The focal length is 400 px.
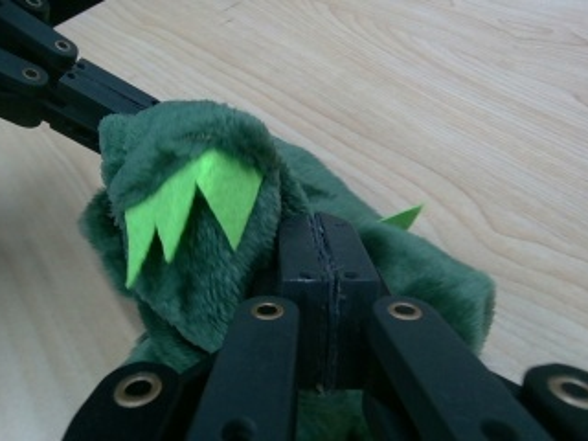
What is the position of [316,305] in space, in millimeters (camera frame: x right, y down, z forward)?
(4, 17, 79)

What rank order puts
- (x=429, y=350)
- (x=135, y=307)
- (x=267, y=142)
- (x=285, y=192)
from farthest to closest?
(x=135, y=307) > (x=285, y=192) > (x=267, y=142) > (x=429, y=350)

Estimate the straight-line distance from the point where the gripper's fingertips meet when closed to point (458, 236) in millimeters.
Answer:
111

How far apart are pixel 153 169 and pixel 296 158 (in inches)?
3.57

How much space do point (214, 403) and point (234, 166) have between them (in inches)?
2.11

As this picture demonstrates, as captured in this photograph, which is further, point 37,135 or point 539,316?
point 37,135

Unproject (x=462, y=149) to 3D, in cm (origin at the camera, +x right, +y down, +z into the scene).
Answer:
(9.4, -4.0, 22.6)

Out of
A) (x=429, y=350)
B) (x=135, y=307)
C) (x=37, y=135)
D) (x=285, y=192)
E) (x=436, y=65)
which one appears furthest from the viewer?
(x=37, y=135)

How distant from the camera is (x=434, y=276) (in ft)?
0.33

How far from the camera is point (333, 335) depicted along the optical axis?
3.16 inches

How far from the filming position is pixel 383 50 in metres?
0.29

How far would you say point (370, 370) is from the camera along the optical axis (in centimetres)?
7.3

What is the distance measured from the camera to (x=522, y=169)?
212mm

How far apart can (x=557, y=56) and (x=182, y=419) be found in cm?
30.5

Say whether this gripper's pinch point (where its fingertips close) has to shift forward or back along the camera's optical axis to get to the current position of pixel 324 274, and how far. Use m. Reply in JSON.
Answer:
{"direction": "back", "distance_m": 0.031}

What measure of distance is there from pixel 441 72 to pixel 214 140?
228mm

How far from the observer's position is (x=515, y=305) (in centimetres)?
17.1

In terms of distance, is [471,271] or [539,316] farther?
[539,316]

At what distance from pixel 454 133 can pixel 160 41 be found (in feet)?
0.88

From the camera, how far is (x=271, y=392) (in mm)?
52

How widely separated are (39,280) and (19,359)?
4.5cm

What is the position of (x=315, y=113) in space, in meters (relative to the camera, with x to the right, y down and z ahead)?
(0.014, -0.071, 0.263)

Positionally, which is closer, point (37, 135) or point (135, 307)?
point (135, 307)

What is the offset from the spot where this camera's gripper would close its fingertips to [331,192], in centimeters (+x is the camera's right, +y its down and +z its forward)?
(1.1, -1.8, 4.9)

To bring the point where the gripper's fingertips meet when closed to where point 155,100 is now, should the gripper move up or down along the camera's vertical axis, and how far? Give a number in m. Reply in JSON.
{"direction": "up", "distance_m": 0.051}

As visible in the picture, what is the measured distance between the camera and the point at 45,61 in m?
0.13

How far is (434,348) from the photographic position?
6.1 centimetres
